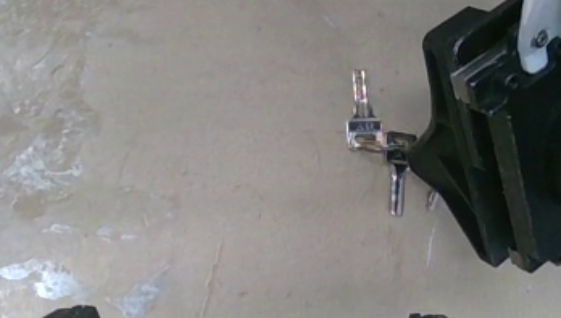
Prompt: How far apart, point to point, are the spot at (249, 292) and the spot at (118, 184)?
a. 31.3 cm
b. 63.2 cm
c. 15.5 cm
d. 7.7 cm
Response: d. 7.7 cm

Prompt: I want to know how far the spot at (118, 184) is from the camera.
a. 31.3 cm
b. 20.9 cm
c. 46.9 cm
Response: a. 31.3 cm

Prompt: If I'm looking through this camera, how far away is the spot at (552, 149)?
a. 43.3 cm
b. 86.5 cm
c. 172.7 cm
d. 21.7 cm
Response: d. 21.7 cm

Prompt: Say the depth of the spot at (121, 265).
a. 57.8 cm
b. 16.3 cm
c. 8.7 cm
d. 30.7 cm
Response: d. 30.7 cm

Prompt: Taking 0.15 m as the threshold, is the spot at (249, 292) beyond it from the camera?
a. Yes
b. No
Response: a. Yes

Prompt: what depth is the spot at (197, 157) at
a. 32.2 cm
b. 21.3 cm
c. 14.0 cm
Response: a. 32.2 cm

